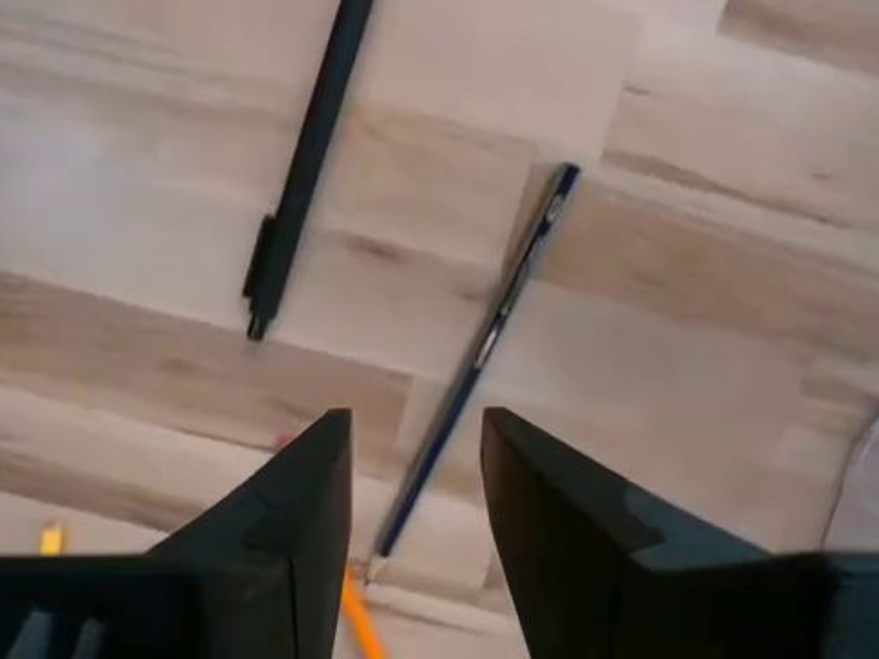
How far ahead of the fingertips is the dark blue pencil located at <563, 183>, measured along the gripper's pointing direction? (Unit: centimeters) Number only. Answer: 10.8
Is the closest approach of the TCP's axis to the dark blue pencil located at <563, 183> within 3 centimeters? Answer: No.
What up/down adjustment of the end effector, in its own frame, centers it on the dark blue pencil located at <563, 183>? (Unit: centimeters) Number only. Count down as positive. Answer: -3.2
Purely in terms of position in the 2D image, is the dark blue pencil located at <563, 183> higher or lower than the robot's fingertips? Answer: Higher.
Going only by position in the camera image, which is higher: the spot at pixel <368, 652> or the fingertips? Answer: The fingertips.
